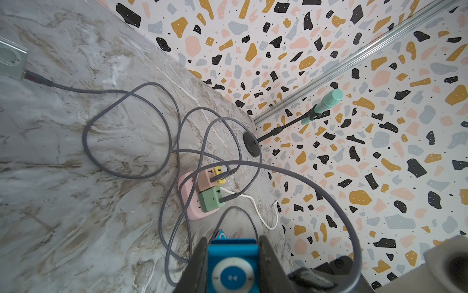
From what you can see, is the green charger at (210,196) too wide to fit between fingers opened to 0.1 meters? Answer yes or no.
No.
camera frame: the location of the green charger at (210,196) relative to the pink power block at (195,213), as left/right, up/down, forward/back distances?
Right: 0.030 meters, then up: 0.031 meters, then back: 0.003 meters.
